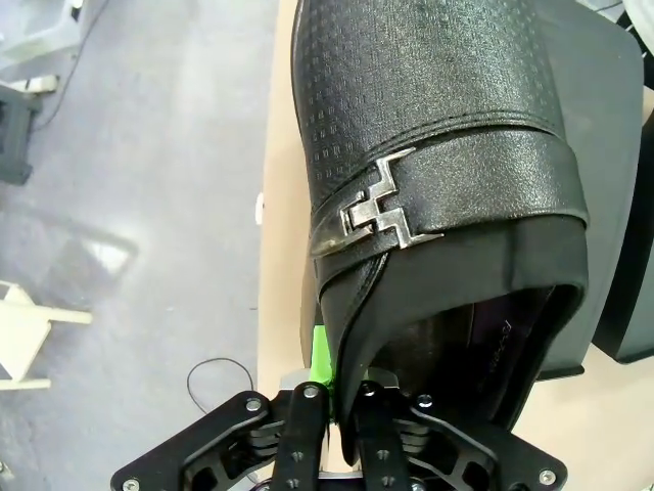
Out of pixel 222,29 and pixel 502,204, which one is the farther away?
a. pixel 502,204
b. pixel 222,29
b
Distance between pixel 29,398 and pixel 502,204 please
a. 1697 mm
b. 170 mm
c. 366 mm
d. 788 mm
a
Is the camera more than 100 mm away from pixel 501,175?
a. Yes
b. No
b
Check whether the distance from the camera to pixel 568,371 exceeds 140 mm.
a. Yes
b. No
a
